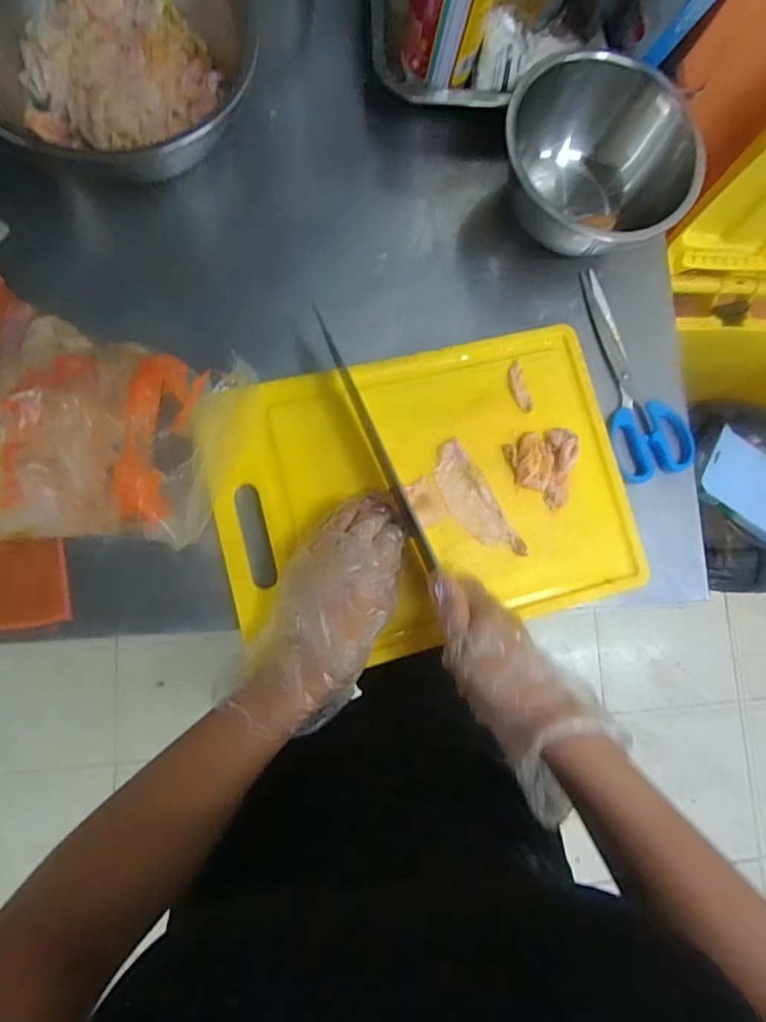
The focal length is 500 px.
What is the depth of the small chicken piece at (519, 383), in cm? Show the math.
Edges: (511, 363), (528, 413)
Physical size: about 4.7 cm
Apparent size = sqrt((528 - 511)^2 + (413 - 363)^2) = 53 px
Distance from the camera = focal length * physical size / apparent size = 500 * 4.7 / 53 = 44.3 cm
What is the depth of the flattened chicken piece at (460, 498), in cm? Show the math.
Edges: (450, 439), (525, 556)
Physical size: about 11.7 cm
Apparent size = sqrt((525 - 450)^2 + (556 - 439)^2) = 139 px
Distance from the camera = focal length * physical size / apparent size = 500 * 11.7 / 139 = 42.1 cm
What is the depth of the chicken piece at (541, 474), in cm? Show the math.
Edges: (555, 428), (555, 510)
Physical size: about 7.1 cm
Apparent size = 510 - 428 = 82 px
Distance from the camera = focal length * physical size / apparent size = 500 * 7.1 / 82 = 43.3 cm
